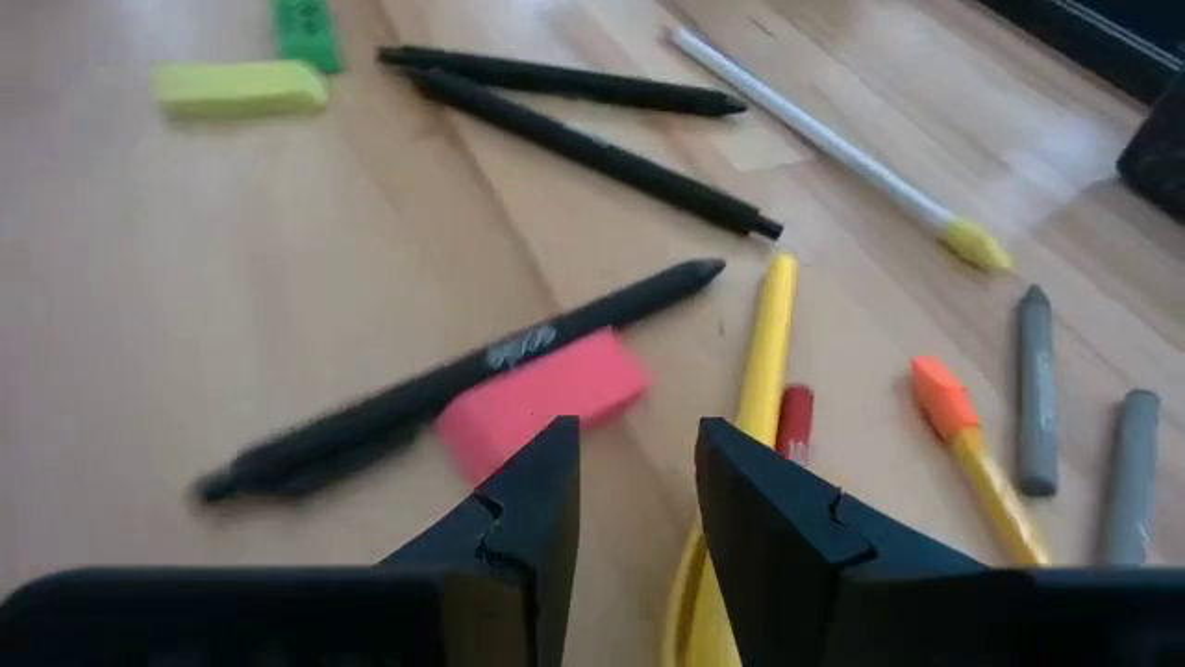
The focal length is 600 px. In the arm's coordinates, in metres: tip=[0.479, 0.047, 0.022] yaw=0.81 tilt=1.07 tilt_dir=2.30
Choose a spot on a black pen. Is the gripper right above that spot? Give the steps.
Black pen: pixel (463, 378)
Where the gripper would land: (616, 514)
Error right in the image ≈ -0.037 m
Error up in the image ≈ 0.026 m
Image right, in the arm's axes = (cos(yaw), sin(yaw)) = (cos(0.81), sin(0.81)) = (0.689, 0.724)
Image up, in the arm's axes = (-sin(yaw), cos(yaw)) = (-0.724, 0.689)
Move = error right * image right + error up * image up = -0.037 * (0.689, 0.724) + 0.026 * (-0.724, 0.689) = (-0.044, -0.009) m
Goal = tip + move = (0.479, 0.047) + (-0.044, -0.009) = (0.435, 0.038) m
Distance to move = sqrt((-0.044)^2 + (-0.009)^2) = 0.045 m
Lined up (within 0.02 m)? 0.045 >= 0.02, so no
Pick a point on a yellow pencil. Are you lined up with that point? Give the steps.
Yellow pencil: pixel (763, 352)
Where the gripper would land: (616, 514)
Error right in the image ≈ 0.040 m
Error up in the image ≈ 0.045 m
Image right, in the arm's axes = (cos(yaw), sin(yaw)) = (cos(0.81), sin(0.81)) = (0.689, 0.724)
Image up, in the arm's axes = (-sin(yaw), cos(yaw)) = (-0.724, 0.689)
Move = error right * image right + error up * image up = 0.040 * (0.689, 0.724) + 0.045 * (-0.724, 0.689) = (-0.005, 0.060) m
Goal = tip + move = (0.479, 0.047) + (-0.005, 0.060) = (0.474, 0.107) m
Distance to move = sqrt((-0.005)^2 + 0.060^2) = 0.060 m
Lined up (within 0.02 m)? 0.060 >= 0.02, so no
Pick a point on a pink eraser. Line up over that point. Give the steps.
Pink eraser: pixel (547, 401)
Where the gripper would land: (616, 514)
Error right in the image ≈ -0.017 m
Error up in the image ≈ 0.022 m
Image right, in the arm's axes = (cos(yaw), sin(yaw)) = (cos(0.81), sin(0.81)) = (0.689, 0.724)
Image up, in the arm's axes = (-sin(yaw), cos(yaw)) = (-0.724, 0.689)
Move = error right * image right + error up * image up = -0.017 * (0.689, 0.724) + 0.022 * (-0.724, 0.689) = (-0.028, 0.003) m
Goal = tip + move = (0.479, 0.047) + (-0.028, 0.003) = (0.451, 0.050) m
Distance to move = sqrt((-0.028)^2 + 0.003^2) = 0.028 m
Lined up before the move (within 0.02 m)? 0.028 >= 0.02, so no
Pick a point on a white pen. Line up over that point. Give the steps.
White pen: pixel (813, 128)
Where the gripper would land: (616, 514)
Error right in the image ≈ 0.085 m
Error up in the image ≈ 0.166 m
Image right, in the arm's axes = (cos(yaw), sin(yaw)) = (cos(0.81), sin(0.81)) = (0.689, 0.724)
Image up, in the arm's axes = (-sin(yaw), cos(yaw)) = (-0.724, 0.689)
Move = error right * image right + error up * image up = 0.085 * (0.689, 0.724) + 0.166 * (-0.724, 0.689) = (-0.062, 0.176) m
Goal = tip + move = (0.479, 0.047) + (-0.062, 0.176) = (0.417, 0.223) m
Distance to move = sqrt((-0.062)^2 + 0.176^2) = 0.187 m
Lined up before the move (within 0.02 m)? 0.187 >= 0.02, so no
